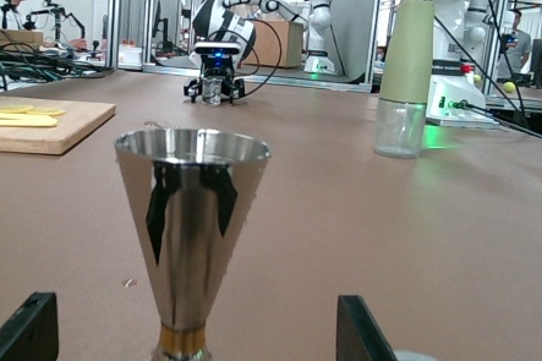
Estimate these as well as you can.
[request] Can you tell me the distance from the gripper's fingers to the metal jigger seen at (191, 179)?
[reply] approx. 7 cm
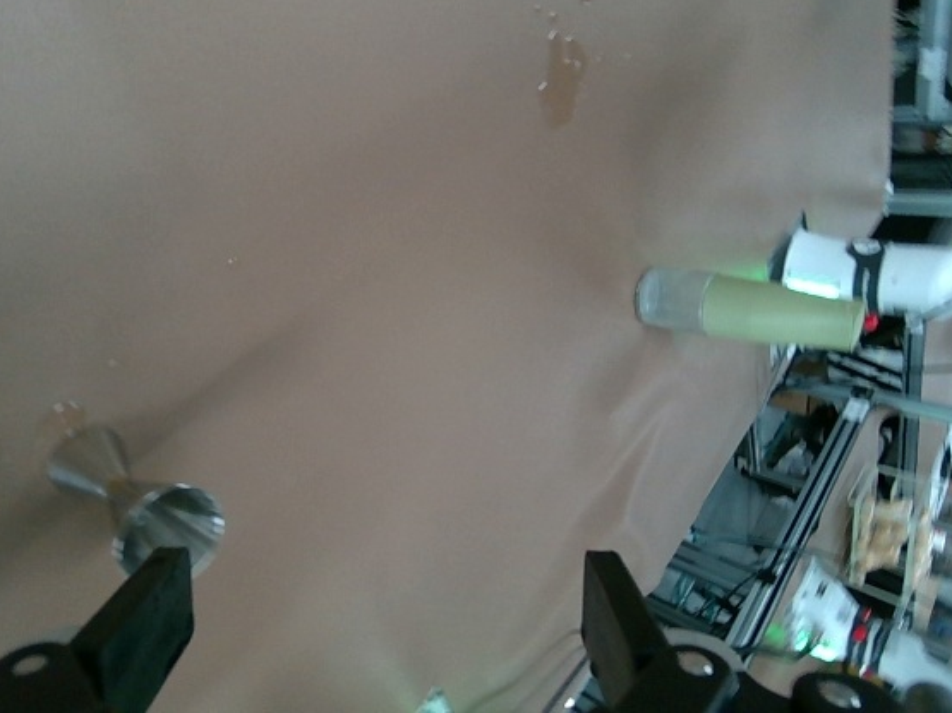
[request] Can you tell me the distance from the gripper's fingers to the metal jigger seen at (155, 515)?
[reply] approx. 19 cm
